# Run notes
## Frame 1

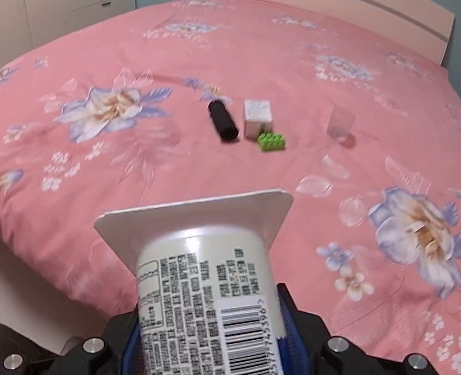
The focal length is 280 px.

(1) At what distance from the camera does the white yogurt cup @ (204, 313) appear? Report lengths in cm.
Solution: 6.6
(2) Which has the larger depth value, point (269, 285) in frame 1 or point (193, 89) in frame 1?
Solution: point (193, 89) in frame 1
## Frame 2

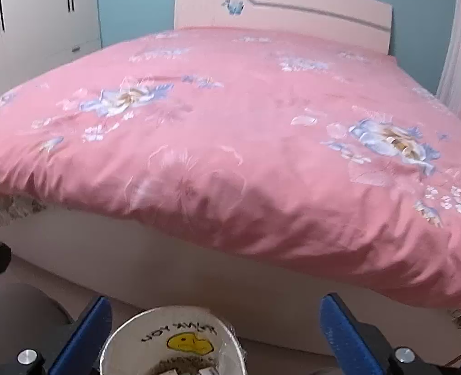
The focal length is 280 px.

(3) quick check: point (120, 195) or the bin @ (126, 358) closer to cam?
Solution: point (120, 195)
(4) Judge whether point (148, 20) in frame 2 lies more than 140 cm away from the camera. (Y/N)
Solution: Y
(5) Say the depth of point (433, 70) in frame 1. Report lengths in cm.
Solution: 131.7
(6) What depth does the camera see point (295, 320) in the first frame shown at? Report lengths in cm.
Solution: 8.0
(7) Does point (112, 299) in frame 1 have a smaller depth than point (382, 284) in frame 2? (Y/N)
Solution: Y
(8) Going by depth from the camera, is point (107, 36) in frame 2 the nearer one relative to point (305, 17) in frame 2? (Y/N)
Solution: N
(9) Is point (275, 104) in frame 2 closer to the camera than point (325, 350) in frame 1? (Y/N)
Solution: N
